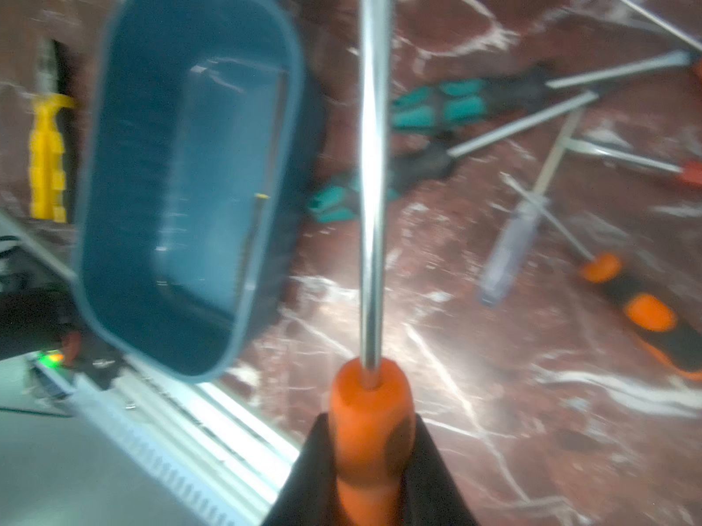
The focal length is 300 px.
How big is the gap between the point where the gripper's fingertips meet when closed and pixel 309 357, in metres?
0.170

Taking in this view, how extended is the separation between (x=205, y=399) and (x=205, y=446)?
45 mm

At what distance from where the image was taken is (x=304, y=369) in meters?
0.262

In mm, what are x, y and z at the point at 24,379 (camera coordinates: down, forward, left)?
(133, 385, 398)

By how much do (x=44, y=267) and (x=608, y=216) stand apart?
1.803 feet

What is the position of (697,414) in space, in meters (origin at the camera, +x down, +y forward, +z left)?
(0.088, 0.172, -0.214)

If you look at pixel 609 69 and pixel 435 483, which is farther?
pixel 609 69

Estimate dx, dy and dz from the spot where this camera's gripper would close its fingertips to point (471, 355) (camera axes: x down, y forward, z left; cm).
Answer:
(1.4, 11.8, -8.4)

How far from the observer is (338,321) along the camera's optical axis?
0.247m

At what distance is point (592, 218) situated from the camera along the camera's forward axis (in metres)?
0.182

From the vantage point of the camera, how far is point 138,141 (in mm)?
256

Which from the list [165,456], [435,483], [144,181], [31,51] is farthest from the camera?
[31,51]

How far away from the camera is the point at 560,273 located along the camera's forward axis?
19.0 centimetres

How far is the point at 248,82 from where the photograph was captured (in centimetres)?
25.2

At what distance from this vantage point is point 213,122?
0.879 ft

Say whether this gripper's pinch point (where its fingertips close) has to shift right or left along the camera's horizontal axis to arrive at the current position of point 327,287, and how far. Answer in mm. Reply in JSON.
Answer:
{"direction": "left", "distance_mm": 25}

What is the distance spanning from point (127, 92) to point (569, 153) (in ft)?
1.069

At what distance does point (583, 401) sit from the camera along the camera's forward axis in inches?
7.55

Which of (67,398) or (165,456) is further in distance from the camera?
(67,398)

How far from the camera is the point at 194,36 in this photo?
0.791 ft

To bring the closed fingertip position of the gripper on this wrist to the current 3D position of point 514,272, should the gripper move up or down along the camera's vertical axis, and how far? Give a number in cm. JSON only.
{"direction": "up", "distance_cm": 4.4}

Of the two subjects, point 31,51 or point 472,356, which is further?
point 31,51

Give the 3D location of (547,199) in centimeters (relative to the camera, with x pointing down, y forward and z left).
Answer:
(-3.9, 18.9, -13.1)

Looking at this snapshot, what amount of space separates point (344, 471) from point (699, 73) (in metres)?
0.265

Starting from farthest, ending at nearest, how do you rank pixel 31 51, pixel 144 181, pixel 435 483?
pixel 31 51 → pixel 144 181 → pixel 435 483

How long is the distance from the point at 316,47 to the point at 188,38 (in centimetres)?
10.4

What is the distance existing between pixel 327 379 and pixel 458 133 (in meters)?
0.209
